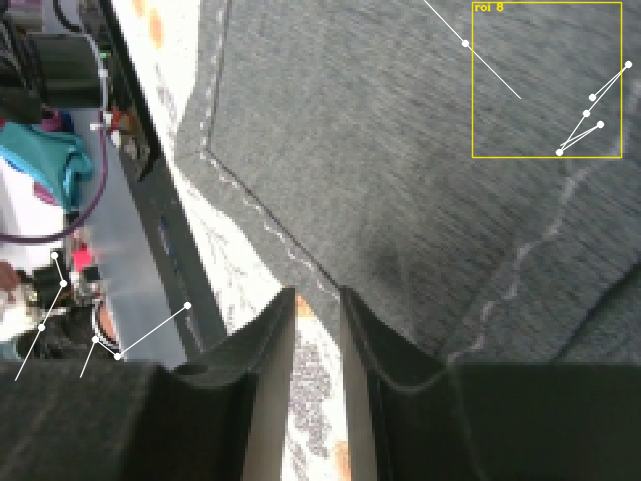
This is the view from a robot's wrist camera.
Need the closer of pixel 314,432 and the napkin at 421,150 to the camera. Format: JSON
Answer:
{"result": "napkin at 421,150"}
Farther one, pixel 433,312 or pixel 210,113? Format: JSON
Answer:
{"result": "pixel 210,113"}
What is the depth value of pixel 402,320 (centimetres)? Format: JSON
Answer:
{"result_cm": 15.2}
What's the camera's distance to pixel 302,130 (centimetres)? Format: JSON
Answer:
{"result_cm": 17.2}
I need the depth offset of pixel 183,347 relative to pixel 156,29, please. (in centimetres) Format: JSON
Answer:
{"result_cm": 13.0}
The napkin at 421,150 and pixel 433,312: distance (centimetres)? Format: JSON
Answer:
{"result_cm": 5.6}
